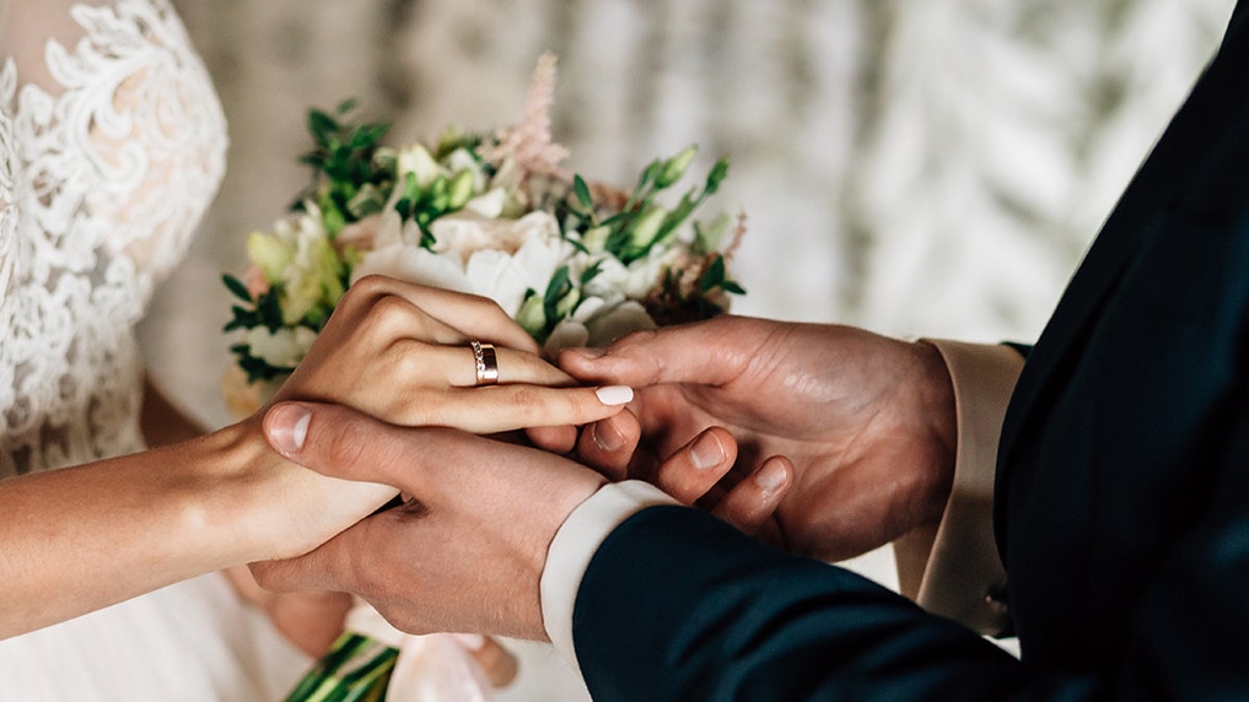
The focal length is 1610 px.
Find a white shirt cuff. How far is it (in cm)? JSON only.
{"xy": [583, 551], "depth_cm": 67.6}
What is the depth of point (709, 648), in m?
0.620
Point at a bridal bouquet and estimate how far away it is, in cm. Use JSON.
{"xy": [470, 250], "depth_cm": 79.7}
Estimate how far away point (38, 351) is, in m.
0.820
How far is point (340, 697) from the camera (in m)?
0.877
